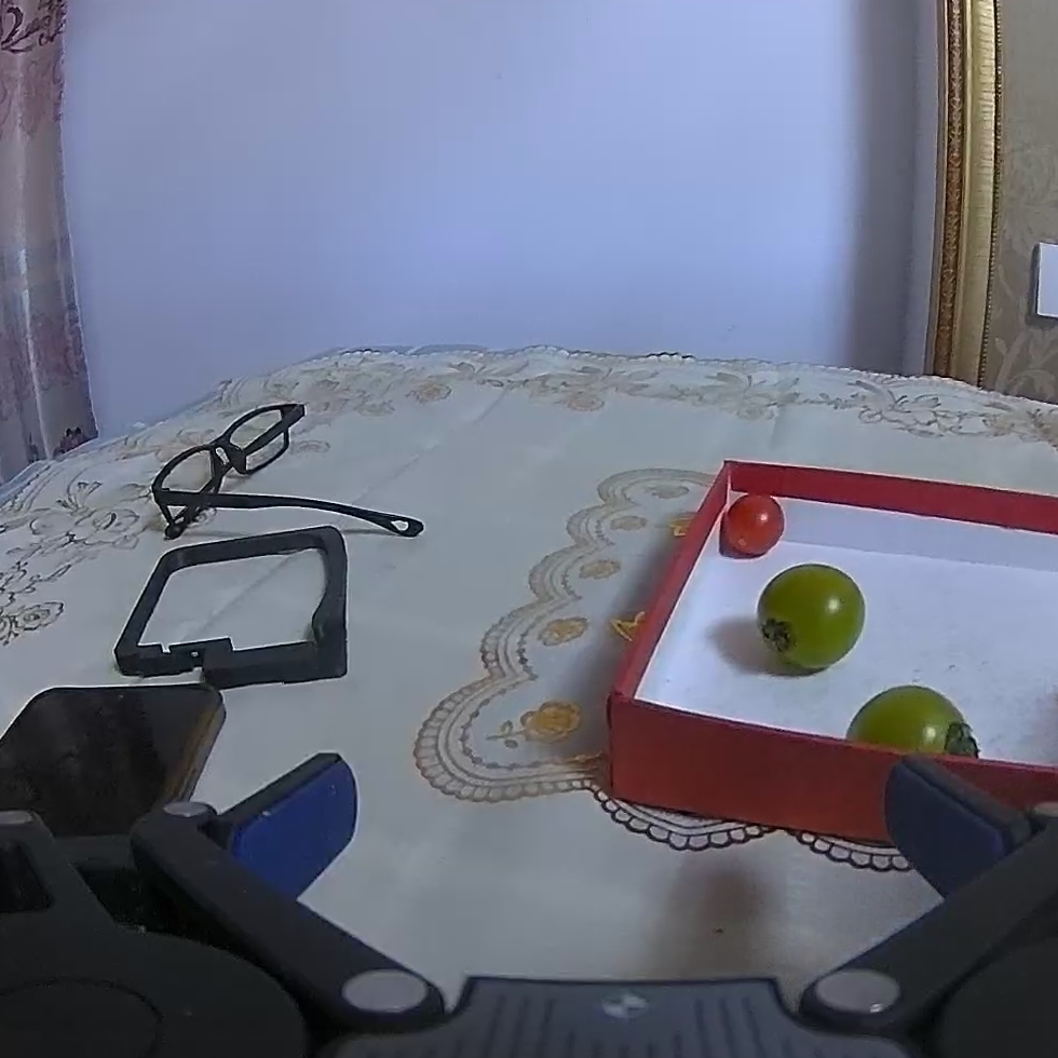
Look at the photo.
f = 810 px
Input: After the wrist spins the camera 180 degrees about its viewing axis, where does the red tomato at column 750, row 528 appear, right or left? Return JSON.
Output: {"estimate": "left"}
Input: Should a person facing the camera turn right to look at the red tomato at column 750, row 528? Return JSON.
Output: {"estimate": "no"}
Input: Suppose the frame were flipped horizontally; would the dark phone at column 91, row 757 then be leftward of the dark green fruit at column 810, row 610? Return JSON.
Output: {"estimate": "no"}
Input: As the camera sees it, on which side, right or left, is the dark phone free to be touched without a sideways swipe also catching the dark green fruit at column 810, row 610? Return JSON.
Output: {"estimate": "left"}
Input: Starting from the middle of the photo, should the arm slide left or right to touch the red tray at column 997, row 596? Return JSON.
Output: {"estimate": "right"}
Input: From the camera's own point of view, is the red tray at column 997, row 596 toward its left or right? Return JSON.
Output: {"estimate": "right"}
